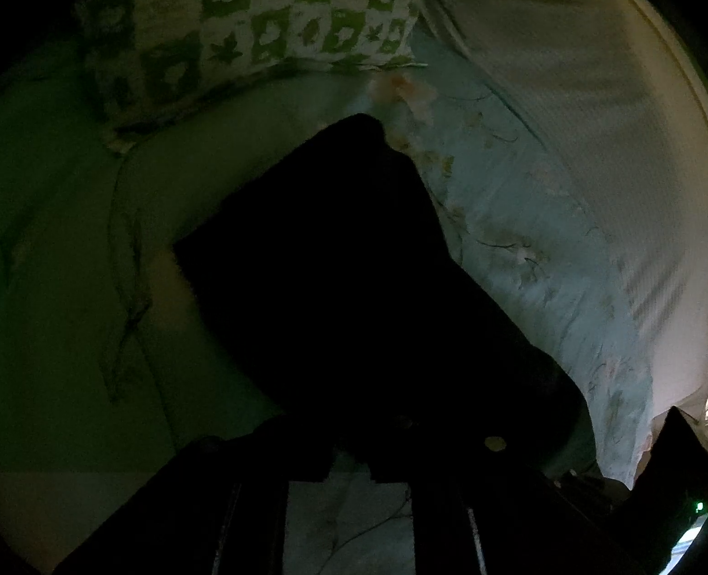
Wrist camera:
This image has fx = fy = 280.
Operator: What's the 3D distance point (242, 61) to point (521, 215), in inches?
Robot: Approx. 12 in.
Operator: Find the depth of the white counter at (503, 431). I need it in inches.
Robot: Not visible.
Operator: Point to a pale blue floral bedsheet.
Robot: (527, 243)
